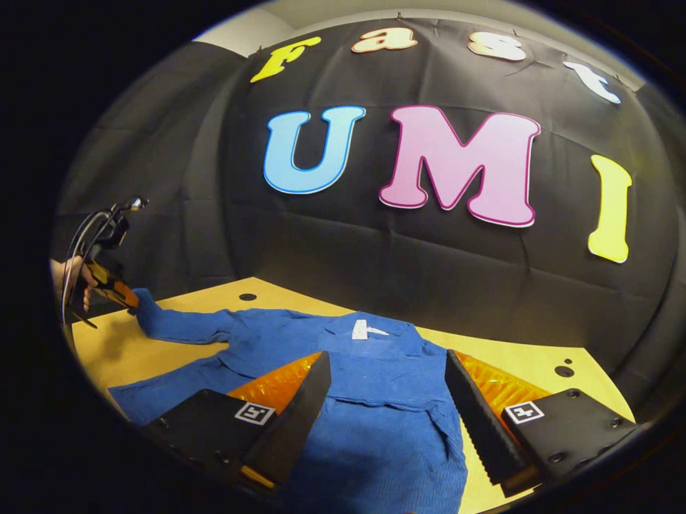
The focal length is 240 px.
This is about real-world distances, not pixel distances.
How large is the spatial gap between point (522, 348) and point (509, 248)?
0.290 m

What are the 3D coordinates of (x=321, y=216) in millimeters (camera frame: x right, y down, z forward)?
(-59, -119, 588)

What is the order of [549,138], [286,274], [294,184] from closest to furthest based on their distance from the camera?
1. [549,138]
2. [294,184]
3. [286,274]

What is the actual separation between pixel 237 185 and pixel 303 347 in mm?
642

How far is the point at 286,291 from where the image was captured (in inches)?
27.89

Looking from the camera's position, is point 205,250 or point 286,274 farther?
point 205,250

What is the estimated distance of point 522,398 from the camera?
0.185ft

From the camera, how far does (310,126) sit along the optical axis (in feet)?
1.809

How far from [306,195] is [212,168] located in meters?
0.498

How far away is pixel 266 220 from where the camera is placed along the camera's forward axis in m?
0.682

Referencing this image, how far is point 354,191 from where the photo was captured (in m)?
0.531

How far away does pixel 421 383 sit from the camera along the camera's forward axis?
303 millimetres

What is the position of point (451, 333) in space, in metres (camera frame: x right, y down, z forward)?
(0.267, 0.223, 0.500)

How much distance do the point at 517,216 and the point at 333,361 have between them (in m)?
0.480

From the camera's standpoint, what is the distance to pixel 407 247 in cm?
50.3

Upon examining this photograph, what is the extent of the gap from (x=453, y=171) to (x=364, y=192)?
0.212 metres

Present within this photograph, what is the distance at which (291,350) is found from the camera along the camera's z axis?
1.232 feet

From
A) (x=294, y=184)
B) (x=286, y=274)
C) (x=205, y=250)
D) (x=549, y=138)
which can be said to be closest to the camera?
(x=549, y=138)

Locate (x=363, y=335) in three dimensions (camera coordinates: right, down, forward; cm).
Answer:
(3.9, 19.4, 46.9)

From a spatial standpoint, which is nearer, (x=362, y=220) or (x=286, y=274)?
(x=362, y=220)

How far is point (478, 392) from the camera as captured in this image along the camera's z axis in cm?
7.3

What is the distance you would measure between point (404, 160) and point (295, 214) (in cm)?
33.2

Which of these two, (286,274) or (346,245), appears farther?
(286,274)
